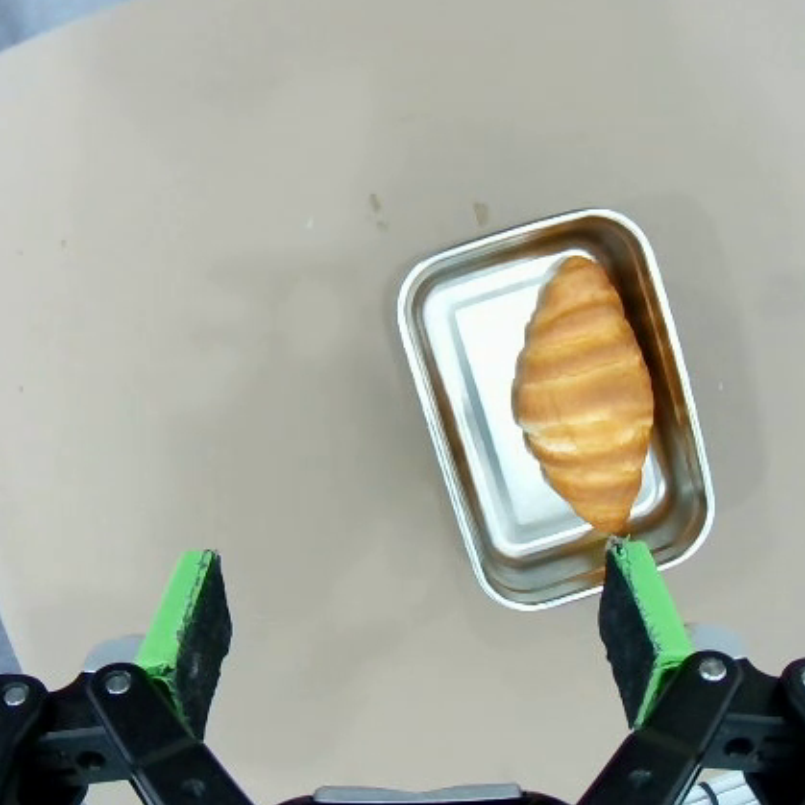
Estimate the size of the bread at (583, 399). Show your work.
Real size ≈ 13.6 cm
Endpoints: (583, 258), (583, 517)
Size in the image = 517 - 258 = 259 px
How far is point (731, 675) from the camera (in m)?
0.09
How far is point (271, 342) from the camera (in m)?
0.38
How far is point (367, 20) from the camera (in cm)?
36.2
